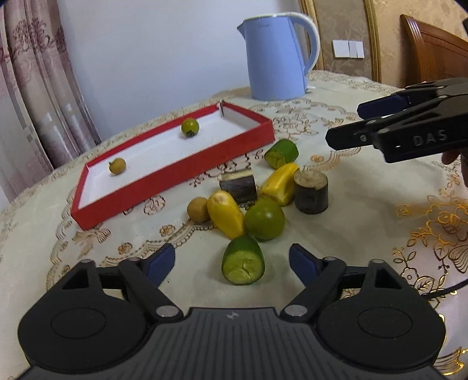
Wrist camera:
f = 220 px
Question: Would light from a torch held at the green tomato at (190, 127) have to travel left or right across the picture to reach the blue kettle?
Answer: right

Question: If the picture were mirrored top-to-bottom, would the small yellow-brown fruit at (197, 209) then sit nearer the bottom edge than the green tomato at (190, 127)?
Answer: no

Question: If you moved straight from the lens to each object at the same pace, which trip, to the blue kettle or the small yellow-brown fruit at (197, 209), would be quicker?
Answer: the small yellow-brown fruit

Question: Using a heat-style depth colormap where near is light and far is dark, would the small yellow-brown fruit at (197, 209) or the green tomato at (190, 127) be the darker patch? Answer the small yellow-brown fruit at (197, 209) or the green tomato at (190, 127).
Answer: the green tomato

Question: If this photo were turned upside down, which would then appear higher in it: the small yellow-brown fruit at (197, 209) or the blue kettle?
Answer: the small yellow-brown fruit

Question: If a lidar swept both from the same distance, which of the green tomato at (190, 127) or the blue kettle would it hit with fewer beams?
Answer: the green tomato

